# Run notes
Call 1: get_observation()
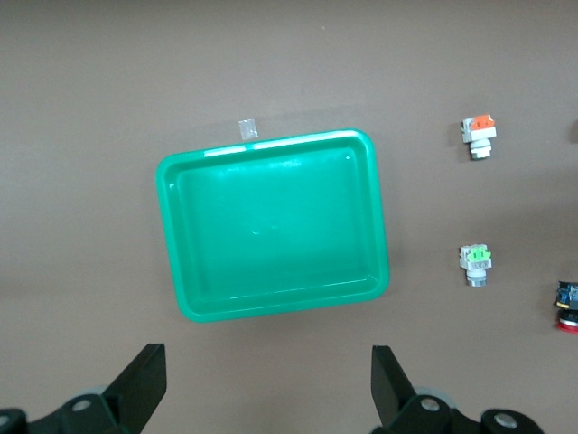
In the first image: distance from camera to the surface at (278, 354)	0.59m.
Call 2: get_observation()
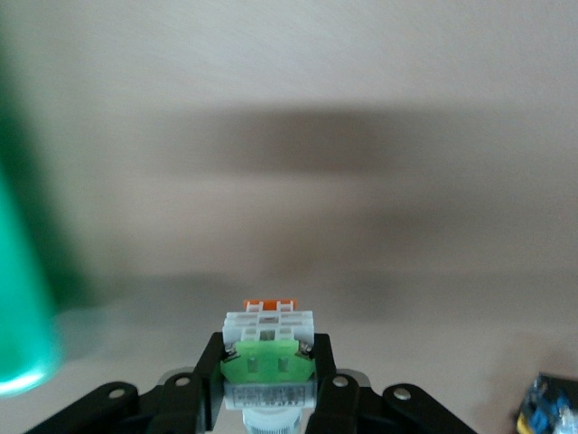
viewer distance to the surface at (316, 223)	0.19m.
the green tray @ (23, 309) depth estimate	0.17m.
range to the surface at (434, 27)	0.15m.
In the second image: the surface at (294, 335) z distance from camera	0.14m.
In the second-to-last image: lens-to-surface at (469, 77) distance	0.54m.
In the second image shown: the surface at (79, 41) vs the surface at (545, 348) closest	The surface at (79, 41).
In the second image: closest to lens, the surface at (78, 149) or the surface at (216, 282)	The surface at (78, 149).
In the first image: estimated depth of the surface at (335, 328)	0.59m.
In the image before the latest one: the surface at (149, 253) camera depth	0.57m.
